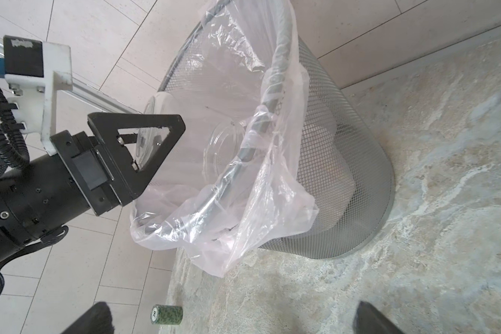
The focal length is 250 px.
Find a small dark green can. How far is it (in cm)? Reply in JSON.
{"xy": [167, 313], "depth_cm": 60.2}
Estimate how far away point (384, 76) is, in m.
0.420
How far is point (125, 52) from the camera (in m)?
0.535
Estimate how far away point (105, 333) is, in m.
0.088
